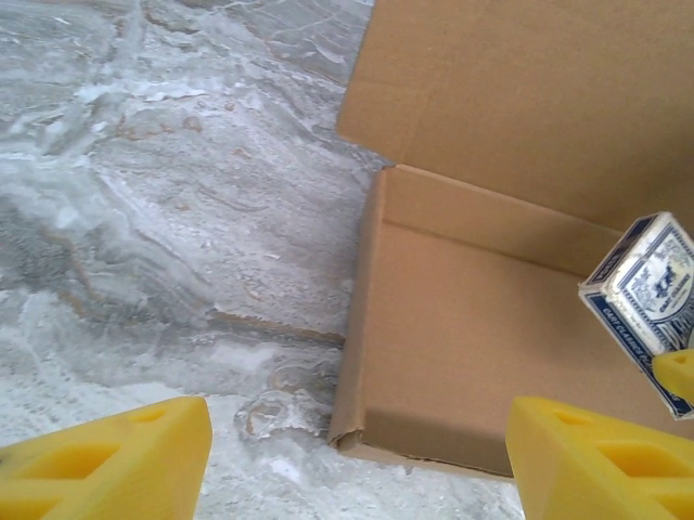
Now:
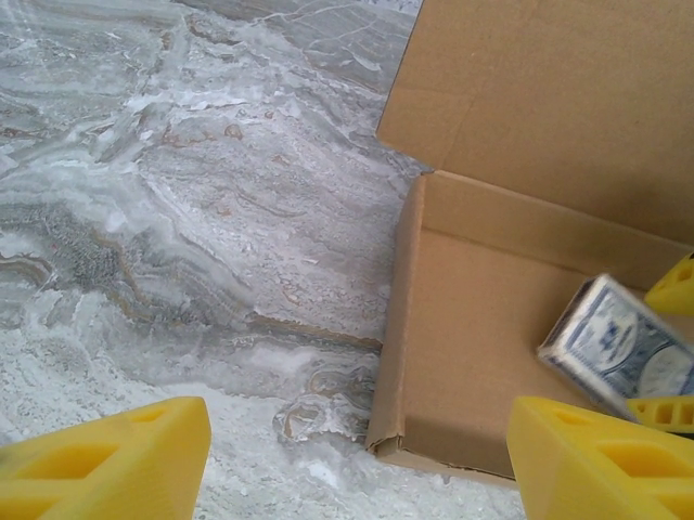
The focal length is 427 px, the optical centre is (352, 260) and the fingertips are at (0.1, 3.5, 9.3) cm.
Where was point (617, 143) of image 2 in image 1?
[571, 138]
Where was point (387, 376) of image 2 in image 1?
[349, 371]
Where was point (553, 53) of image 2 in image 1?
[508, 49]
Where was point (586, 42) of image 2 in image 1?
[538, 39]
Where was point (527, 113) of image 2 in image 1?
[485, 108]
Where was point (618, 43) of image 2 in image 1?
[569, 41]
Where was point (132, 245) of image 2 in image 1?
[85, 242]
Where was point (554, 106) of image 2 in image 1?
[510, 102]
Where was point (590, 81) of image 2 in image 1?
[544, 78]
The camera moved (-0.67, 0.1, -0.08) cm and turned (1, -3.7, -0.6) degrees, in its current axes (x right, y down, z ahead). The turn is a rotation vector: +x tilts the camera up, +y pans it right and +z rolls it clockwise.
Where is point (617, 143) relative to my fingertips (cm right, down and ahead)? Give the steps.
Match in image 1: (571, 138)
Lens distortion: small, but there's too little parallax to triangulate reliably
Depth: about 23.2 cm
Right of the camera: about 14.6 cm
Down from the camera: about -6.5 cm
Offset = (right, down, depth) - fingertips = (14.6, -6.5, 23.2) - (0.1, 3.5, 9.3) = (14.5, -10.0, 13.9) cm
Between the fingers? no
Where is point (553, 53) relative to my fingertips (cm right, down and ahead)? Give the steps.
Match in image 1: (508, 49)
Lens distortion: small, but there's too little parallax to triangulate reliably
Depth: about 19.7 cm
Right of the camera: about 9.4 cm
Down from the camera: about -9.7 cm
Offset = (right, down, depth) - fingertips = (9.4, -9.7, 19.7) - (0.1, 3.5, 9.3) = (9.3, -13.2, 10.4) cm
Between the fingers? no
